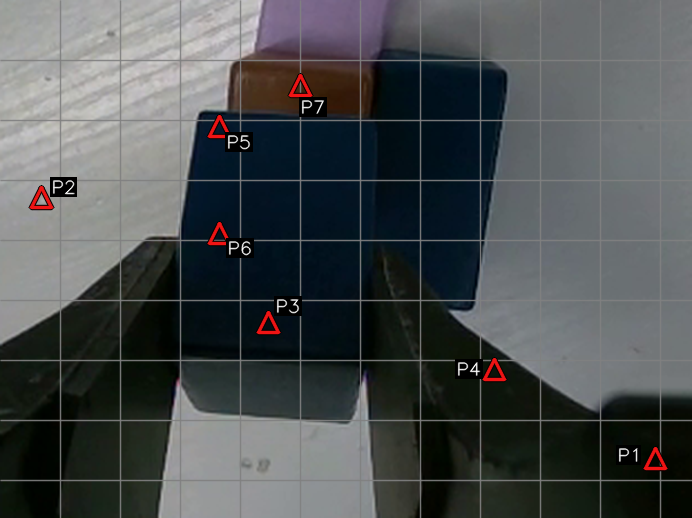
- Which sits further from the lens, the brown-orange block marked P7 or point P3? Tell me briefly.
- Looks like the brown-orange block marked P7.
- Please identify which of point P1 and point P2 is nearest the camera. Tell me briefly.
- The closer one is point P1.
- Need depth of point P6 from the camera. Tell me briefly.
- Its depth is about 131 mm.
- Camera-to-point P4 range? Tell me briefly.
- Estimated at 93 mm.
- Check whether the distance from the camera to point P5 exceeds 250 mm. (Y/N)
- N.
